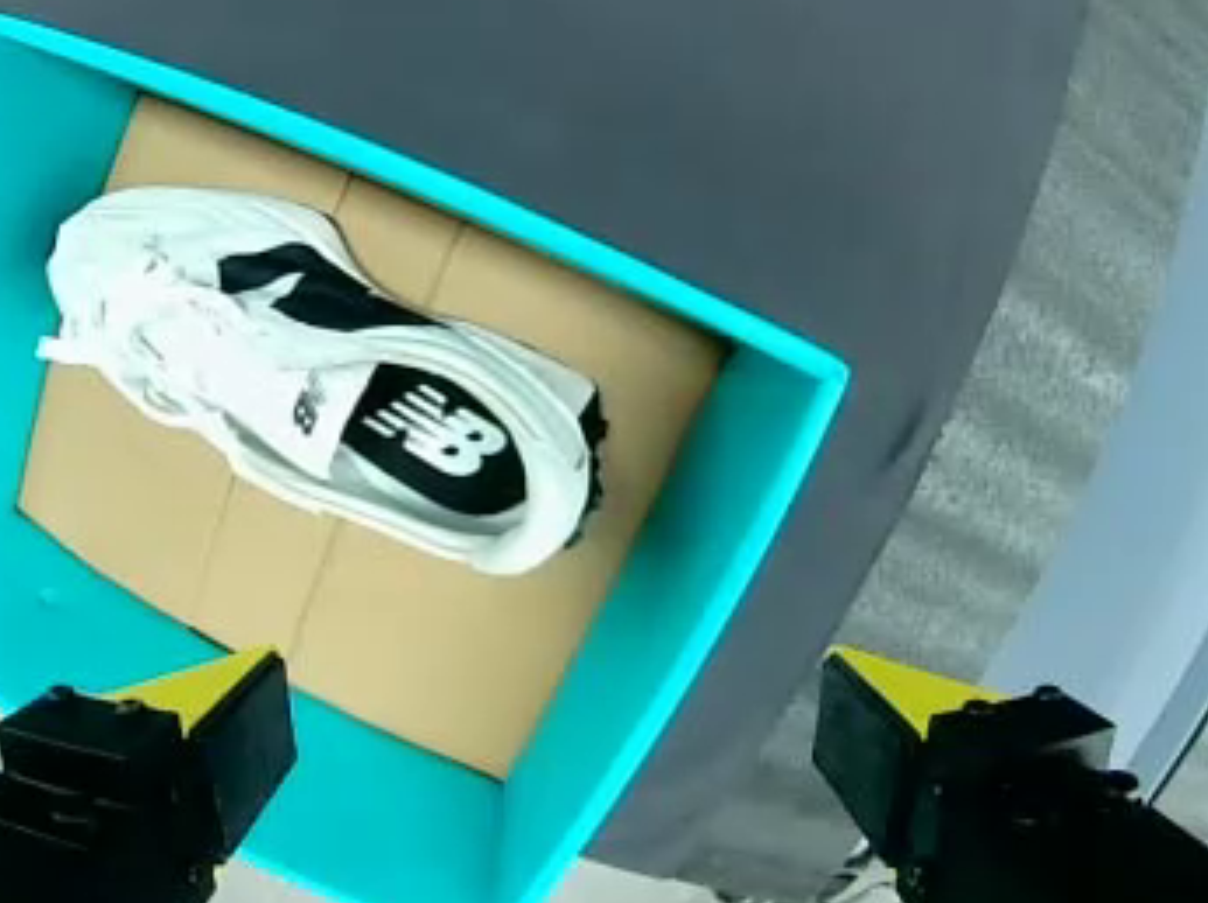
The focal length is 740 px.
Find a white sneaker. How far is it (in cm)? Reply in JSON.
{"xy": [225, 309], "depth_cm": 26.7}
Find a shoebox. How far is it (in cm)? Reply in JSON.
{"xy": [61, 540], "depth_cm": 38.3}
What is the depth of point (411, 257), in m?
0.357
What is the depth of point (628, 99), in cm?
34.9
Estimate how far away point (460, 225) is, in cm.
35.5
